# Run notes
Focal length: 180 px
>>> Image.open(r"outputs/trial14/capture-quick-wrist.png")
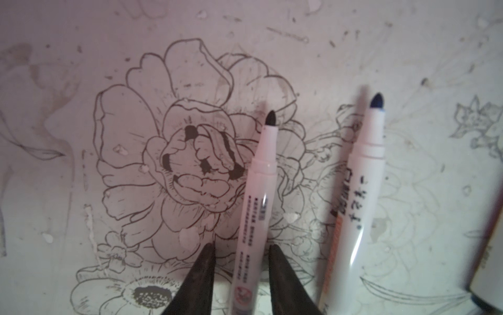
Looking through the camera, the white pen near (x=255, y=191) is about 3.2 inches away.
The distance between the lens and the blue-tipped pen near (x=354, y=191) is 3.0 inches.
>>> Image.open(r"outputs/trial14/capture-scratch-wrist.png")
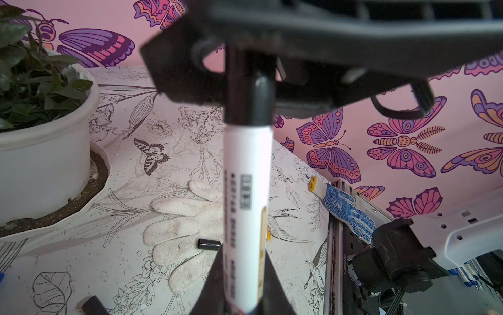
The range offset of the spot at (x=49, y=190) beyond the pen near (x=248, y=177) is 6.2 inches.
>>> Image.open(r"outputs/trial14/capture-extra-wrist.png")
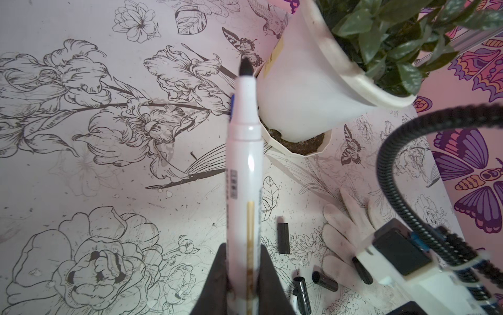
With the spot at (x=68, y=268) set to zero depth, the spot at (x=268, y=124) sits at 4.5 inches.
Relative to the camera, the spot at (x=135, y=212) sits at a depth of 6.9 inches.
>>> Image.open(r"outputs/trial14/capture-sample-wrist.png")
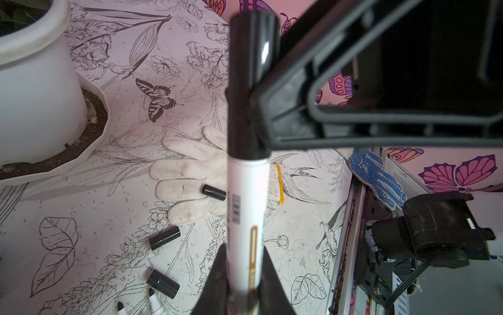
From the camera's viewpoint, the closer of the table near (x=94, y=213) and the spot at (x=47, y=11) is the spot at (x=47, y=11).
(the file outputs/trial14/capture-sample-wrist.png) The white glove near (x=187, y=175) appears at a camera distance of 10.3 inches.
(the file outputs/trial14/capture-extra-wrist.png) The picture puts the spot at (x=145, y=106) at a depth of 8.2 inches.
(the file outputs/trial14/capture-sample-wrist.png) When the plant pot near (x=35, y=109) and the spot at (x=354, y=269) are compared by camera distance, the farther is the spot at (x=354, y=269).
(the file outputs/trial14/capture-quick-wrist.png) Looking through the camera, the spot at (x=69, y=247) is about 3.9 inches away.
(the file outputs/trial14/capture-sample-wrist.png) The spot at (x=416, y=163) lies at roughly 20.6 inches from the camera.
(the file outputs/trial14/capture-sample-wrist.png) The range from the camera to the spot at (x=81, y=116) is 8.7 inches.
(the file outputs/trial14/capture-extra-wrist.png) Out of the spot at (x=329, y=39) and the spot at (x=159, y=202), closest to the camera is the spot at (x=329, y=39).
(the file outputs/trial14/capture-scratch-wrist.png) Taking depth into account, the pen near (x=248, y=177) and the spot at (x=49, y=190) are 10.7 inches apart.
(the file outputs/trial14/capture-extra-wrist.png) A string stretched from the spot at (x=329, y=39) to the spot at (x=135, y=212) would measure 8.9 inches.
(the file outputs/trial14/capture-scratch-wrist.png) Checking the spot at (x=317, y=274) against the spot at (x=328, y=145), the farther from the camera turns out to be the spot at (x=328, y=145).
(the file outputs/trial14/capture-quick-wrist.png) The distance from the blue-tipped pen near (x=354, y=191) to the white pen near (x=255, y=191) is 1.7 inches.
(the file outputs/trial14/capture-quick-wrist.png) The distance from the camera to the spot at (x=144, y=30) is 3.1 inches.
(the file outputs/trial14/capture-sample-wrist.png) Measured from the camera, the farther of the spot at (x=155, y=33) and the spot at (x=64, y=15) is the spot at (x=155, y=33).
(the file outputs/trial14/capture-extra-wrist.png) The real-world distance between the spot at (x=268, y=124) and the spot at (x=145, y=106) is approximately 6.4 inches.
